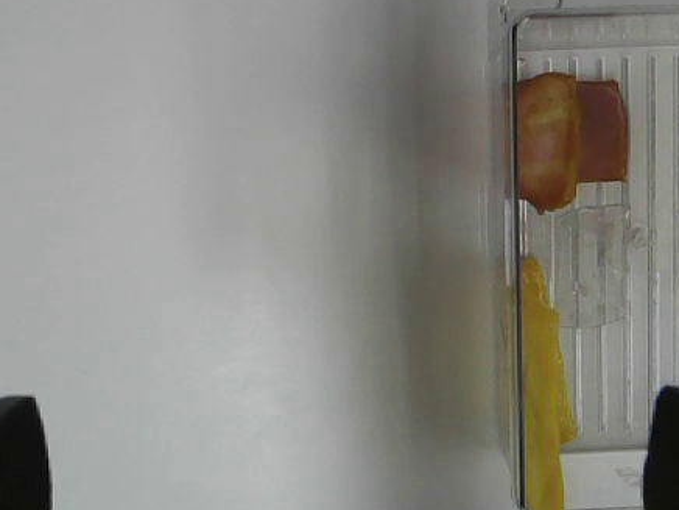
Q1. How far is the spot at (265, 295) from me, looking through this camera?
(A) 66.9 centimeters (B) 7.6 centimeters (C) 15.6 centimeters (D) 32.4 centimeters
A1. (D) 32.4 centimeters

Q2. Give the depth of the spot at (390, 502) relative to the camera.
(A) 33.3 centimeters (B) 18.8 centimeters
A2. (A) 33.3 centimeters

Q3. Say whether the spot at (231, 353) sits closer to the lens than the spot at (513, 173) does.
(A) Yes (B) No
A3. (B) No

Q4. Determine whether the spot at (569, 21) is positioned at a distance of less than 10 centimeters from the camera.
(A) Yes (B) No
A4. (B) No

Q5. How far away does the spot at (153, 203) sit from the point where this was shot?
(A) 31.9 centimeters (B) 63.0 centimeters (C) 8.1 centimeters (D) 16.1 centimeters
A5. (A) 31.9 centimeters

